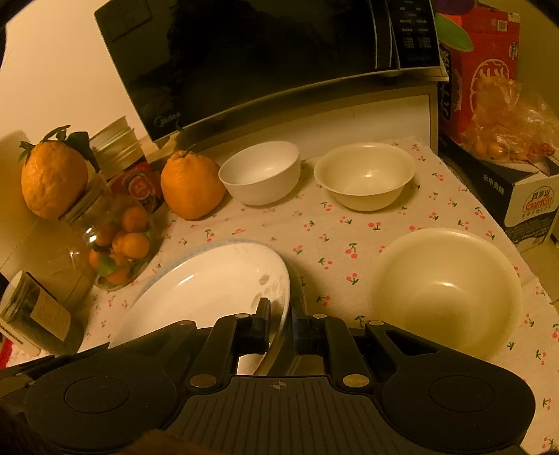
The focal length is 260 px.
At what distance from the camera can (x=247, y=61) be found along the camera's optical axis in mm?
267

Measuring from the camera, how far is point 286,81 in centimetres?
28.9

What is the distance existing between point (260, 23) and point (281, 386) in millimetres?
344

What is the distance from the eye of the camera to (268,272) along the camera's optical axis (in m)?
0.176

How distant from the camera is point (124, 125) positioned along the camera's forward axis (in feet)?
1.042

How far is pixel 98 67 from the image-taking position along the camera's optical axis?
0.349 metres

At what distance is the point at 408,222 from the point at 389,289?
4.23 inches

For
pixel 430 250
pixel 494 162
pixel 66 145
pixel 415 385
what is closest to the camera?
pixel 415 385

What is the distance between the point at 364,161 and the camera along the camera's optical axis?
1.012 ft

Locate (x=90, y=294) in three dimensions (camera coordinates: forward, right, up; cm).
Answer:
(32.0, -29.3, -8.0)

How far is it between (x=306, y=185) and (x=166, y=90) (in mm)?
234

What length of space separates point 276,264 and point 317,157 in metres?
0.276

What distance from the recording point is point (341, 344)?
0.074 metres

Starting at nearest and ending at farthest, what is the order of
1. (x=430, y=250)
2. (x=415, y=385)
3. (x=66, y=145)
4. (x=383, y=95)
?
(x=415, y=385) < (x=430, y=250) < (x=66, y=145) < (x=383, y=95)

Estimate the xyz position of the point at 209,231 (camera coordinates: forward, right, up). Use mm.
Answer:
(332, -92, 14)

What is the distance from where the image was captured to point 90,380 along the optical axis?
1.81 inches

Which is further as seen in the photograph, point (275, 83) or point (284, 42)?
point (275, 83)

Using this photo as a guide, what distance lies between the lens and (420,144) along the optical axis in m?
0.339

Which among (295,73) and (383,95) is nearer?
(295,73)

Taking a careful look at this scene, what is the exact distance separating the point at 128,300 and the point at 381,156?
36.4 centimetres

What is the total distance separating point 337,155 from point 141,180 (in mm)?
291

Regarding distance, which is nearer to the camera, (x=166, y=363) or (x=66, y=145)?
(x=166, y=363)

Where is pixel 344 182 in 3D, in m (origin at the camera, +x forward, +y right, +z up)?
(0.314, 0.080, 0.075)
